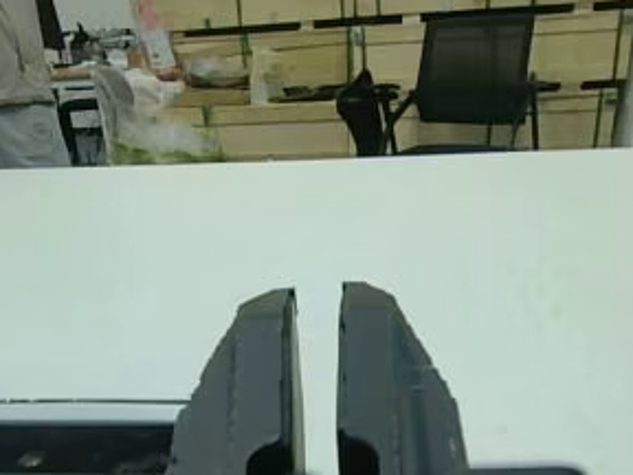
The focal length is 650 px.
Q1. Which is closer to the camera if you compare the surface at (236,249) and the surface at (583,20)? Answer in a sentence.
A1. Comparing the surface at (236,249) with the surface at (583,20), the nearer to the camera is the surface at (236,249).

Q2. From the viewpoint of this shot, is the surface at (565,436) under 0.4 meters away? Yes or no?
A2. yes

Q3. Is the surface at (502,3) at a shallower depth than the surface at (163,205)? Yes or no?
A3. no

